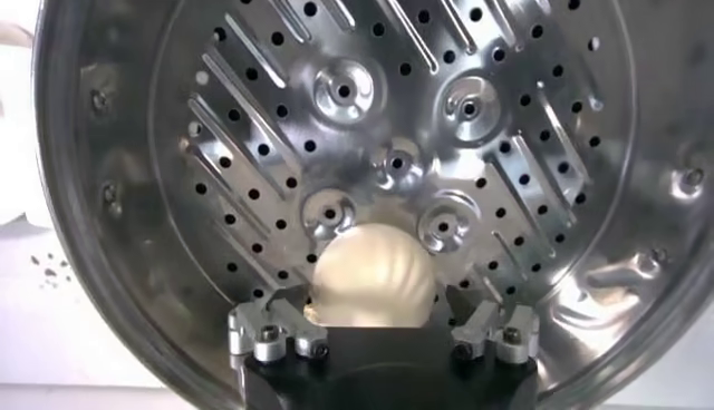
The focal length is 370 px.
> Does pixel column 132, row 301 or pixel column 588, row 266 sit farther from the camera?
Pixel column 588, row 266 lies farther out.
> distance from camera to pixel column 231, row 60? In metres, please.
0.196 m.
> Pixel column 493, row 26 is how far from the camera? In metres, please.
Approximately 0.194 m.
> Is pixel column 268, row 201 farther from the camera than pixel column 148, row 78, or is it the other way around?
Pixel column 268, row 201 is the farther one.
> Depth reading at pixel column 517, row 110? In metres, please.
Depth: 0.210 m.
